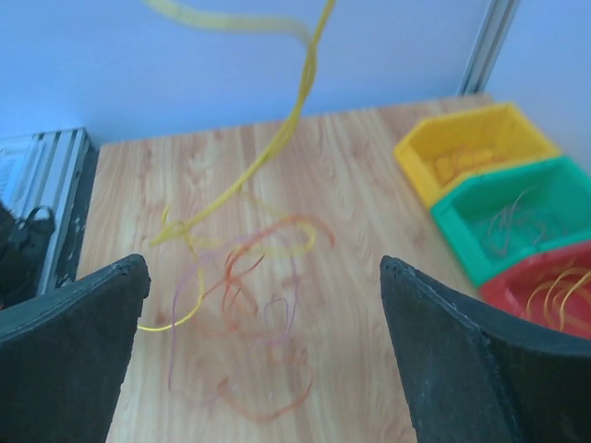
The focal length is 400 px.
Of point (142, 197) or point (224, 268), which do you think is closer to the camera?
point (224, 268)

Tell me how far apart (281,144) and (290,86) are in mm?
123

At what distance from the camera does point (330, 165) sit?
634mm

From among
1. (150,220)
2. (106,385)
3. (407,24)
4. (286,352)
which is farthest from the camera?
(407,24)

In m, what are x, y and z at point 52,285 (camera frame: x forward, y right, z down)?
(0.510, -0.323, 0.085)

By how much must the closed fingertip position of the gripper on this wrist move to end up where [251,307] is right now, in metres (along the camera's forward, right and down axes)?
(0.338, -0.042, 0.089)

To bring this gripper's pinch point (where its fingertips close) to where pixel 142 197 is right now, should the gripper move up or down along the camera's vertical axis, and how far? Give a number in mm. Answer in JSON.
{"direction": "up", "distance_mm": 53}

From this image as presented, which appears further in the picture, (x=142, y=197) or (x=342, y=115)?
(x=342, y=115)

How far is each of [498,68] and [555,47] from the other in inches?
5.21

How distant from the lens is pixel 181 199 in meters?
0.597

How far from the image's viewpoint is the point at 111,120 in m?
0.694

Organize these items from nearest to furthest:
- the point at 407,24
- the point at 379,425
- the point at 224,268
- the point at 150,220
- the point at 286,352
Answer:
the point at 379,425 → the point at 286,352 → the point at 224,268 → the point at 150,220 → the point at 407,24

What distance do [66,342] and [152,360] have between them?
39.7 centimetres

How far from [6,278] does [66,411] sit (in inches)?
18.90

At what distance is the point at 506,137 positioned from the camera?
0.607m

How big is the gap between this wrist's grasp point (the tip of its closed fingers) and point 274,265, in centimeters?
37.7

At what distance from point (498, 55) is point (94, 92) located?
696 millimetres

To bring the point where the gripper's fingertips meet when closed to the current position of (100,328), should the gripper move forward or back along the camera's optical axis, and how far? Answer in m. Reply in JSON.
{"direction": "back", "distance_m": 0.042}

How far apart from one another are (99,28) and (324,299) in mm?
509

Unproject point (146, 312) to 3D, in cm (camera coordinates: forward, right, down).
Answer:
(48.5, -18.6, 11.3)

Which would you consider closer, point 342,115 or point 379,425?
point 379,425

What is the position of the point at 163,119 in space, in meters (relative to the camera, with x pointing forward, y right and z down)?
(0.706, -0.239, -0.185)

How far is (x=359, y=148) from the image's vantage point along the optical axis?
0.657 metres

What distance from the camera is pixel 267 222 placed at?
567 mm

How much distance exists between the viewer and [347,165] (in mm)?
634

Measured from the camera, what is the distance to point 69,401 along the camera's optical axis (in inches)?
3.64

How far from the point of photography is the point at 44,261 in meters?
0.527
